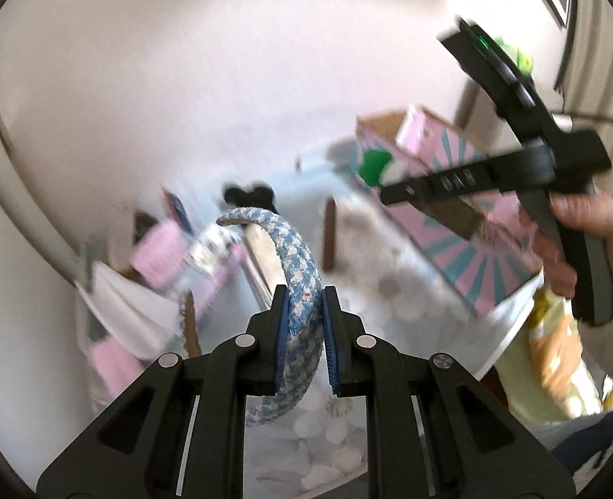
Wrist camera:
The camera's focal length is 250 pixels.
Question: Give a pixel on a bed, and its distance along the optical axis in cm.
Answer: Can't see any bed

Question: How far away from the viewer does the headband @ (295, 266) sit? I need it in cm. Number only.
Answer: 13.2

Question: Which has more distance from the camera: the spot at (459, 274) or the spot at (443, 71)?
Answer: spot at (443, 71)

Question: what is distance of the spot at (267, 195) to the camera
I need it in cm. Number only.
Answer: 35.7

